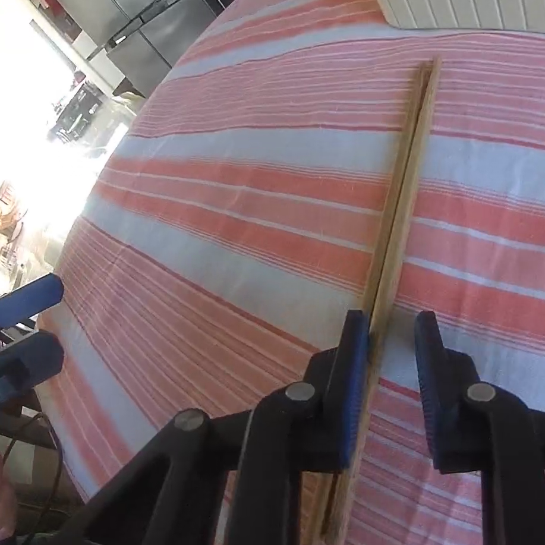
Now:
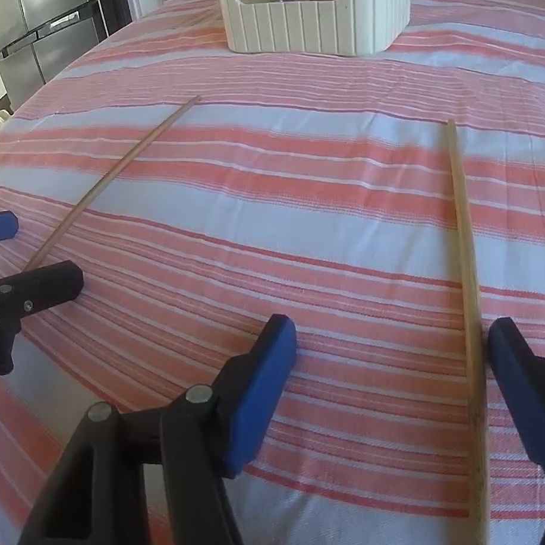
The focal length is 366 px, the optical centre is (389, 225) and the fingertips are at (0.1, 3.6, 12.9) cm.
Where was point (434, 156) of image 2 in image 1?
out of view
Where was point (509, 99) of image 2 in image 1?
out of view
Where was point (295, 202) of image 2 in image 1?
out of view
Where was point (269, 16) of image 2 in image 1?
out of view
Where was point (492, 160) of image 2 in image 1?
out of view
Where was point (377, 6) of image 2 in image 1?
out of view
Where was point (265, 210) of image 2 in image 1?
[530, 366]
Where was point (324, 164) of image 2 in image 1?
out of view
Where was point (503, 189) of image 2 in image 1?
out of view
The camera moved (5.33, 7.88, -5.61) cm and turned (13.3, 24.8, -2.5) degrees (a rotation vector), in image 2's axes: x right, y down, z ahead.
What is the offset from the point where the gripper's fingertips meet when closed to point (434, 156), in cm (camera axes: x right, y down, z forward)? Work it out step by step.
In image 1: out of view, so can't triangulate
Depth by eye ≈ 18.6 cm
Right of the camera = (x − centre x) × depth ÷ focal length = (434 − 389) × 18.6 ÷ 366 = 2.3 cm
Down from the camera = (y − centre y) × depth ÷ focal length = (156 − 225) × 18.6 ÷ 366 = -3.5 cm
From the fingertips = (right, down, depth) − fingertips = (2.3, -3.5, 18.6) − (0.1, 3.6, 12.9) = (2.2, -7.1, 5.7) cm
Between the fingers? no
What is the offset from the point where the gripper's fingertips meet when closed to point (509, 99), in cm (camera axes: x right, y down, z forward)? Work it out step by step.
In image 1: out of view, so can't triangulate
Depth by eye ≈ 23.1 cm
Right of the camera ≈ 8.3 cm
Down from the camera ≈ -8.6 cm
From the fingertips = (right, down, depth) − fingertips = (8.3, -8.6, 23.1) − (0.1, 3.6, 12.9) = (8.2, -12.2, 10.2) cm
Between the fingers? no
